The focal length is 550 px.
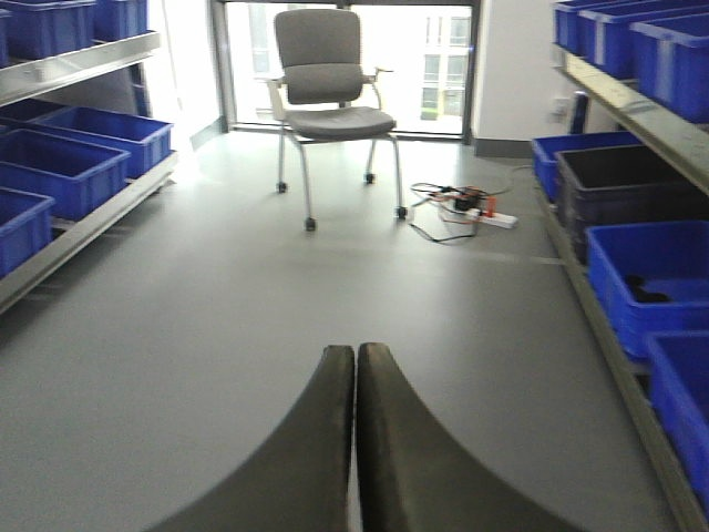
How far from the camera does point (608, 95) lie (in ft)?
5.012

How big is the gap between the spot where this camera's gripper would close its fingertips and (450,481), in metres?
0.053

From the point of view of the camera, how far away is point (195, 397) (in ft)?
4.894

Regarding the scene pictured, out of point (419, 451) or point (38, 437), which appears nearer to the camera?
point (419, 451)

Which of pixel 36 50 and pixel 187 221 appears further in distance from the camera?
pixel 187 221

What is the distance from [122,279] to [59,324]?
303 mm

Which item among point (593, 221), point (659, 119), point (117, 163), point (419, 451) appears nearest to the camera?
point (419, 451)

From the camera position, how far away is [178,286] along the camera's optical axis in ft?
6.608

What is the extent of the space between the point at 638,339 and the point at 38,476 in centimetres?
139.1

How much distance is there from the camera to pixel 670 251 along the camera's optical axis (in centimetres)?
153.5

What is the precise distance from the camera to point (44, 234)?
1.767 metres

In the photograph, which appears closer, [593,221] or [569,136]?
[593,221]

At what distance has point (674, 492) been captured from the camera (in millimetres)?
997

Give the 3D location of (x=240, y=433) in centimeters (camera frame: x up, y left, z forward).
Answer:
(-46.3, 27.9, 137.3)

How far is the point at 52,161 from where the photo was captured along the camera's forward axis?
2250 mm

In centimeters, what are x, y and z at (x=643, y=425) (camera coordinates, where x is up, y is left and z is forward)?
(-37.0, -60.9, 115.6)

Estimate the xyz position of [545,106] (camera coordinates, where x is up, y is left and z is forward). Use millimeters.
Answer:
(828, -1123, 3200)

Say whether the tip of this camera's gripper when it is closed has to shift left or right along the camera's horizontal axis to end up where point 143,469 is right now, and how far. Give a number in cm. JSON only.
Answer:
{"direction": "left", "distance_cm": 48.5}

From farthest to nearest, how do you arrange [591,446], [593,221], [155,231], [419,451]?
1. [155,231]
2. [593,221]
3. [591,446]
4. [419,451]

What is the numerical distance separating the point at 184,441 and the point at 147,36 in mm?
1761

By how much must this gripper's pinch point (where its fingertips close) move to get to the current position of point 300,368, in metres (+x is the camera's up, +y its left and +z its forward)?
(-0.320, 0.152, 1.478)

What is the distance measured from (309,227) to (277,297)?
582 mm

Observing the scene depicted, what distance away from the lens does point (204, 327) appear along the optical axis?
1.786 meters

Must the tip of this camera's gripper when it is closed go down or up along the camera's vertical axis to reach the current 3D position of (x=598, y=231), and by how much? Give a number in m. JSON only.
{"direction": "up", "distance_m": 0.080}

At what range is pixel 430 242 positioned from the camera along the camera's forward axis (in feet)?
7.627

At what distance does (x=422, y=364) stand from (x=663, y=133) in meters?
0.862

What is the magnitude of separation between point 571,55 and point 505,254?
770 mm
